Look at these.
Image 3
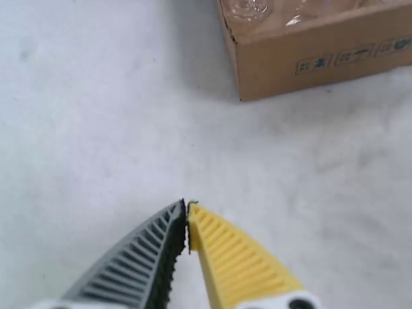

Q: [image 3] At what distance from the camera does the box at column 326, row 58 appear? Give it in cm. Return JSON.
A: {"value_cm": 17}
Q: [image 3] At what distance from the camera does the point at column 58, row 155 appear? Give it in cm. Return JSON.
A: {"value_cm": 21}
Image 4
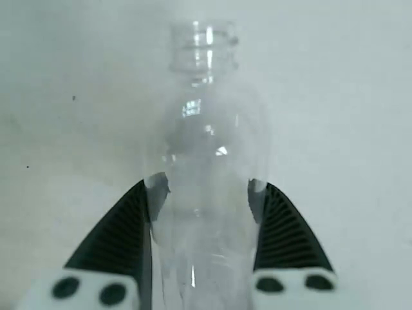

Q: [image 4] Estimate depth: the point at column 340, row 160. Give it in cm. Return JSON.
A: {"value_cm": 15}
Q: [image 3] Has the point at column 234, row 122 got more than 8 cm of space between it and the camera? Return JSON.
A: {"value": true}
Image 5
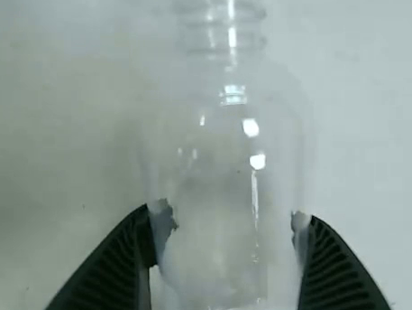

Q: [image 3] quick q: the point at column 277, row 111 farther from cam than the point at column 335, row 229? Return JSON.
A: {"value": true}
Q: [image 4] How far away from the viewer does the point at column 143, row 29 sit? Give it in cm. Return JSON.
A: {"value_cm": 13}
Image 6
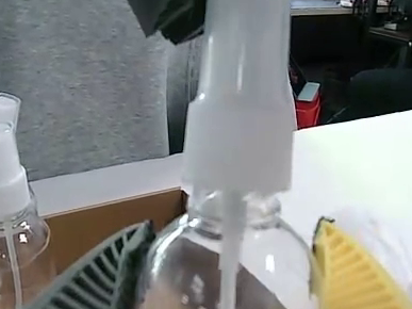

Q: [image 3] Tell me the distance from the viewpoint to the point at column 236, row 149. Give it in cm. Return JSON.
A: {"value_cm": 19}
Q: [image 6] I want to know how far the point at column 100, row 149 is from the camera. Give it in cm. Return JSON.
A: {"value_cm": 51}
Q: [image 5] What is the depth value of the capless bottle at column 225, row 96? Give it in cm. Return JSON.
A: {"value_cm": 13}
